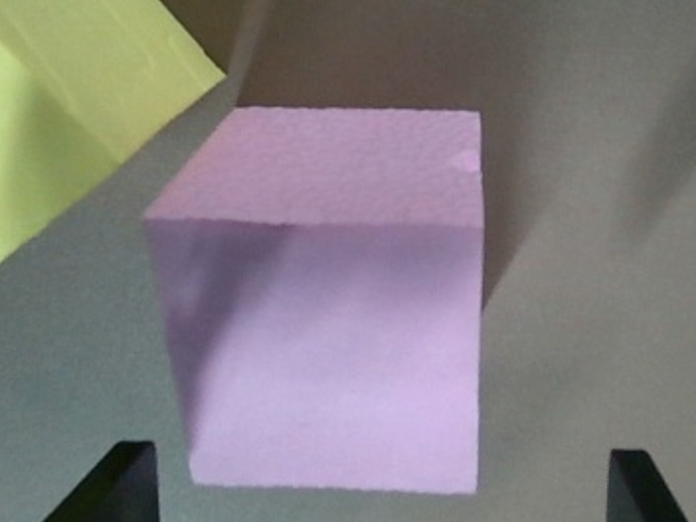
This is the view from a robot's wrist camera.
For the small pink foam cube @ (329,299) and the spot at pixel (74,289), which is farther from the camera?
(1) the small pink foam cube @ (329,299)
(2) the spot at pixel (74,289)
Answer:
2
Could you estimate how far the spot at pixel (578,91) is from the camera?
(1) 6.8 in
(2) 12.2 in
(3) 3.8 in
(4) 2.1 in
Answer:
1
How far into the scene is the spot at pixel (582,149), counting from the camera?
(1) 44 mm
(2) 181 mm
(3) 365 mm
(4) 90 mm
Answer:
2
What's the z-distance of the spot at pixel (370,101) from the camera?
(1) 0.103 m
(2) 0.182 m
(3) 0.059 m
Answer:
2
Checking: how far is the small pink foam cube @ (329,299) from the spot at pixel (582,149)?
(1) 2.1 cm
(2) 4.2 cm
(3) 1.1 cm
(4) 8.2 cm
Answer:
4
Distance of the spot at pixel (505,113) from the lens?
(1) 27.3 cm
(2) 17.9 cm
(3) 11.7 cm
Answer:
2
